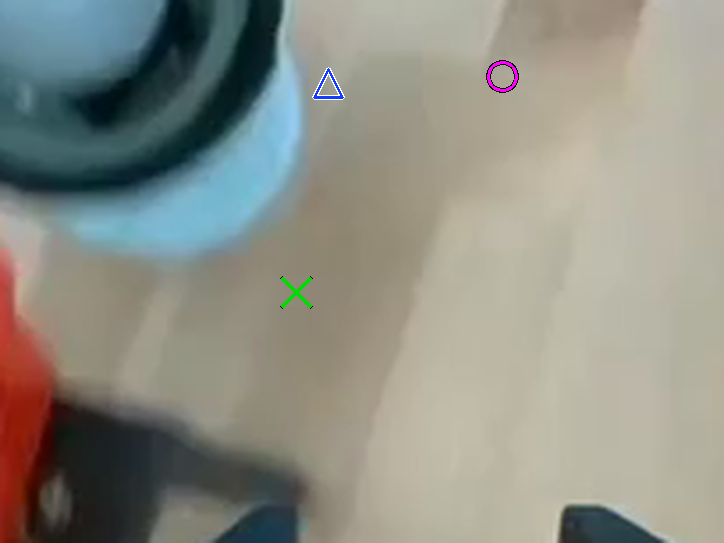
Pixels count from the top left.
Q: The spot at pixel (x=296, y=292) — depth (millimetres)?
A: 407
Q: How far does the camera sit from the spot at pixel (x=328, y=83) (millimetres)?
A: 427
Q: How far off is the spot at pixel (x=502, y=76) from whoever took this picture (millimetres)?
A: 417
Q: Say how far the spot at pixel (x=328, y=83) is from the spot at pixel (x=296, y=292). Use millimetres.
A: 80
